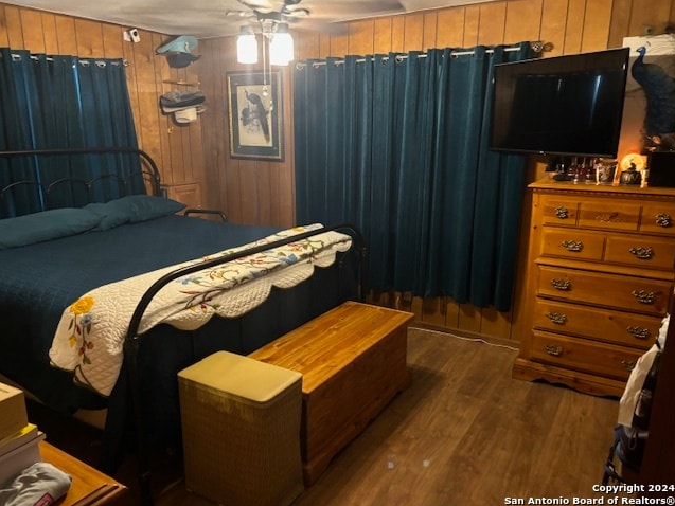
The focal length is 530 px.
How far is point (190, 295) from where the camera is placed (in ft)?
6.77

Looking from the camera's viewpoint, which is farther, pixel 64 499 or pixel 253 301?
pixel 253 301

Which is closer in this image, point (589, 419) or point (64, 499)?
point (64, 499)

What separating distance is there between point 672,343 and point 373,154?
8.86 feet

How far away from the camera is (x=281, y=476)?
198 centimetres

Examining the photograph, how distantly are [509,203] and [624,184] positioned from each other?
720 mm

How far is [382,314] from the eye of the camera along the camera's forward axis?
2.81m

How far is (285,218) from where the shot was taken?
4.39 meters

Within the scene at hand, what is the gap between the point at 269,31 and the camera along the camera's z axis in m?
3.64

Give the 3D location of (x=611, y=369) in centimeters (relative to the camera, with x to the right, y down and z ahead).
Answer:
(144, 62, 277)

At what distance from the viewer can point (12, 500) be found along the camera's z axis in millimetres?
966

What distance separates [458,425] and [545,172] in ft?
5.24

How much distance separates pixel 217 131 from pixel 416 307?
7.51 ft

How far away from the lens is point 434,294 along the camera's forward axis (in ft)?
12.1

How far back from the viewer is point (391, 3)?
3261 millimetres

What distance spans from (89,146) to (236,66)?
4.37 ft

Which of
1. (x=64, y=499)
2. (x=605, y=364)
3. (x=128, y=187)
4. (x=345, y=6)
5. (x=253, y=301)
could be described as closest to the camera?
(x=64, y=499)

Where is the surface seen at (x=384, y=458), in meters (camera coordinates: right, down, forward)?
(0.21, 0.91, 2.34)

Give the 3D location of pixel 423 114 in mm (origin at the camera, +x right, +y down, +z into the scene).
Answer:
(569, -917, 3499)

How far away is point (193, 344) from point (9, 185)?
211 cm

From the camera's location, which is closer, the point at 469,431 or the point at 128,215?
the point at 469,431

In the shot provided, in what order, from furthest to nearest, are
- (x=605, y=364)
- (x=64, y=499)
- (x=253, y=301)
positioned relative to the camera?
(x=605, y=364) → (x=253, y=301) → (x=64, y=499)

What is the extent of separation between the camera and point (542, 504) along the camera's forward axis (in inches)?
81.1
